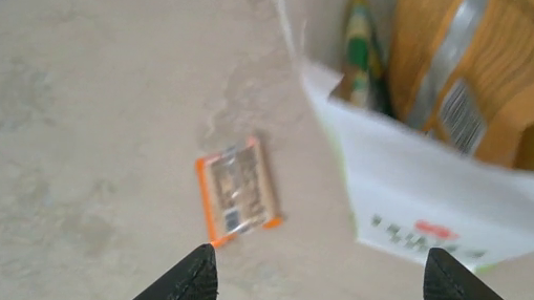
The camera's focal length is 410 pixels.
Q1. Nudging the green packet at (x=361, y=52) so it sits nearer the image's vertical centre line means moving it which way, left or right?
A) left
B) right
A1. A

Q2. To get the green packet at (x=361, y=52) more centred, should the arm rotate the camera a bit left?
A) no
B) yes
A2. A

